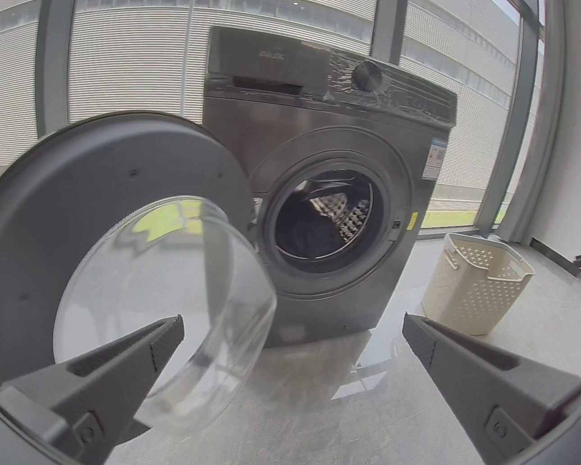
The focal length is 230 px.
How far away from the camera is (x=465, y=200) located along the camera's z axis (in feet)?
5.306

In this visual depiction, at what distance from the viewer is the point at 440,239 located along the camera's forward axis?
161.2cm

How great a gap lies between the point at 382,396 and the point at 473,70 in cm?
174.4

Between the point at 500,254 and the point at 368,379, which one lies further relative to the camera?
the point at 500,254

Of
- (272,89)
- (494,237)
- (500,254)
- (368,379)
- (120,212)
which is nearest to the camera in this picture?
(120,212)

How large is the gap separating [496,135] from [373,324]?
1.731 m

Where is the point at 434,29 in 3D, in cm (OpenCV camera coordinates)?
(76.2, -102.1, 81.5)

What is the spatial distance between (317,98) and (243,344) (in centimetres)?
40.7

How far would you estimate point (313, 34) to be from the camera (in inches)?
31.82

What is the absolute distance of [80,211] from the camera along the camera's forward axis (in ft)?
0.434

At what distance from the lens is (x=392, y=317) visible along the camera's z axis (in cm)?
91.2

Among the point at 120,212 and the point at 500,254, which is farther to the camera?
the point at 500,254

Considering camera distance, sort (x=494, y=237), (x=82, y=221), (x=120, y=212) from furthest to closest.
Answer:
(x=494, y=237), (x=120, y=212), (x=82, y=221)

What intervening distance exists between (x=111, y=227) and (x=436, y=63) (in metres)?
1.492

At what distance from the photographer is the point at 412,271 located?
121.6 cm

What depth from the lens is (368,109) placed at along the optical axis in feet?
1.313

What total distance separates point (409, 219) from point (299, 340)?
1.659 ft

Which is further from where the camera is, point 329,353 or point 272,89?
point 329,353

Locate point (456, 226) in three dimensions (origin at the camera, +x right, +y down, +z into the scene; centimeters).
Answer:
(143.8, -1.5, 178.6)

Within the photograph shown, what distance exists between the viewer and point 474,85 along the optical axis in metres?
1.060

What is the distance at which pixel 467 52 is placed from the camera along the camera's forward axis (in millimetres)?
922

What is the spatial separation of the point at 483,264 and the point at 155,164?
126.3 centimetres

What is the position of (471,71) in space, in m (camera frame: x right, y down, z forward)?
(1.122, -0.938, 0.998)
